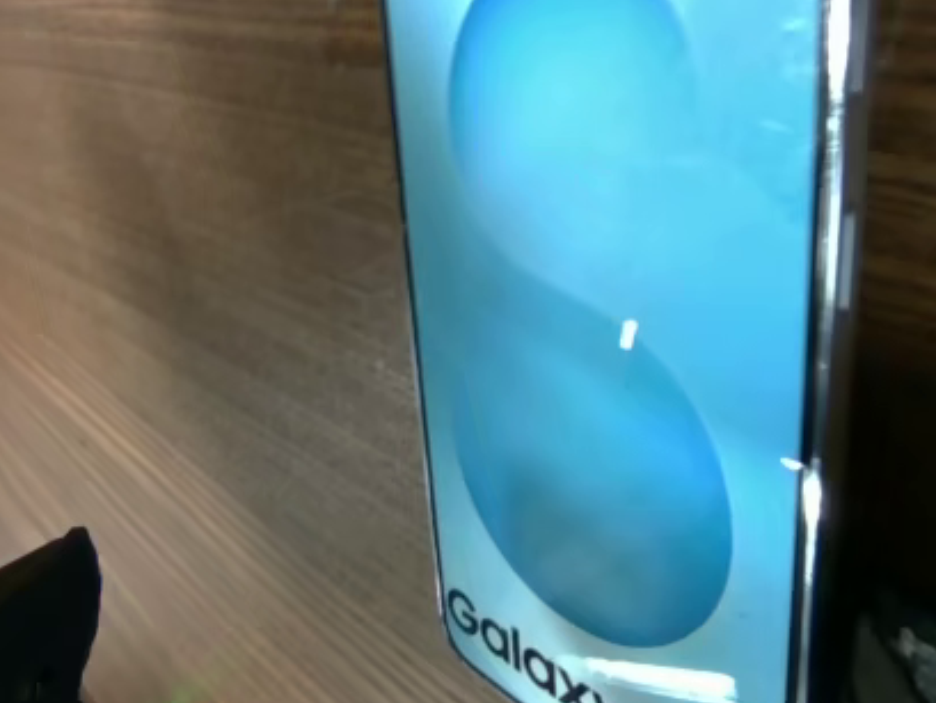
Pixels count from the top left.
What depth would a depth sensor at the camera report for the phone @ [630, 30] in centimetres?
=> The distance from the camera to the phone is 8.2 centimetres.
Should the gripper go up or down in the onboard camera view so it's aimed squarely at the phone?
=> Going by the hand-eye camera, the hand must shift toward the phone up.
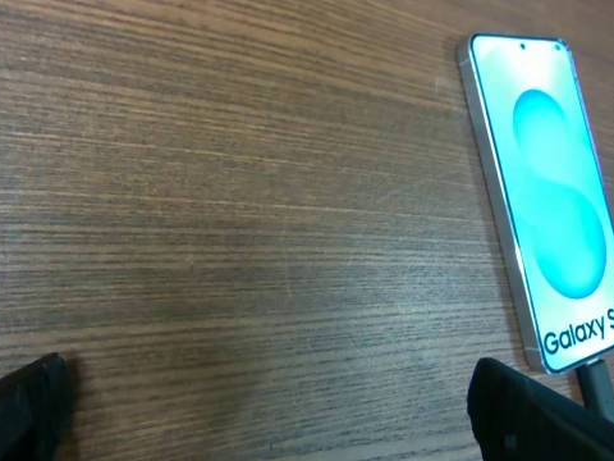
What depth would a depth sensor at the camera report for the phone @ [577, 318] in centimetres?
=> The distance from the camera to the phone is 17.4 centimetres.
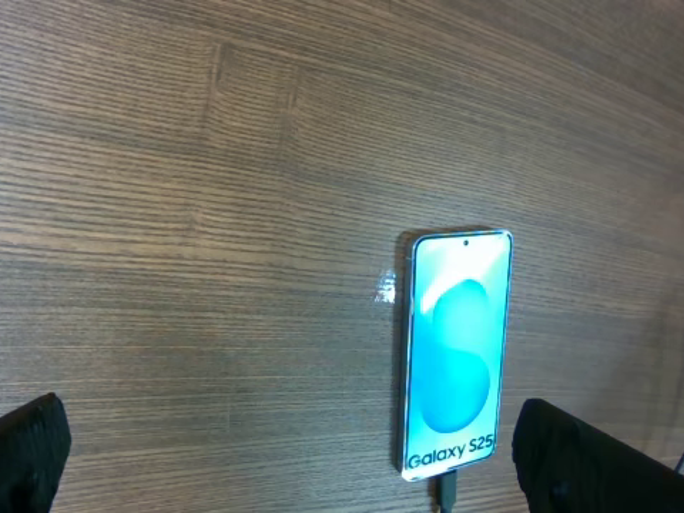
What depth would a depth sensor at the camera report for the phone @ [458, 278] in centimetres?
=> The distance from the camera to the phone is 25.8 centimetres.
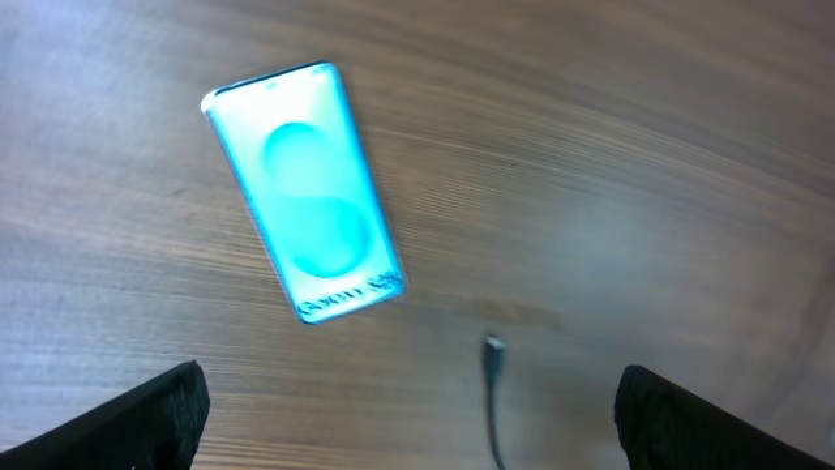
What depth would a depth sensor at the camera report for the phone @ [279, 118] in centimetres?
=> The distance from the camera to the phone is 23.2 centimetres.
